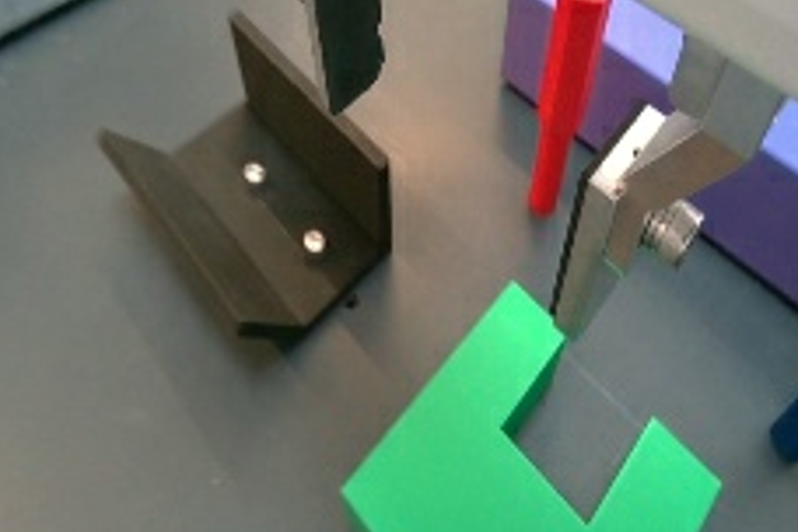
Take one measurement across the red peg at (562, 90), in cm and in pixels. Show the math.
Real size: about 2.0 cm
Edge pixels: (541, 87), (586, 95)
Size in the image = sqrt((586 - 541)^2 + (95 - 87)^2) = 46 px
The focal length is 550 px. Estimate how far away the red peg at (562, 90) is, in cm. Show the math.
Distance = focal length * real size / size in the image = 550 * 2.0 / 46 = 23.9 cm
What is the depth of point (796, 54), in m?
0.057
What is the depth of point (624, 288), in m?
0.275
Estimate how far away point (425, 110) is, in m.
0.330
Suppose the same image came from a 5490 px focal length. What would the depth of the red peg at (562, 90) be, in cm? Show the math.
Distance = focal length * real size / size in the image = 5490 * 2.0 / 46 = 238.7 cm
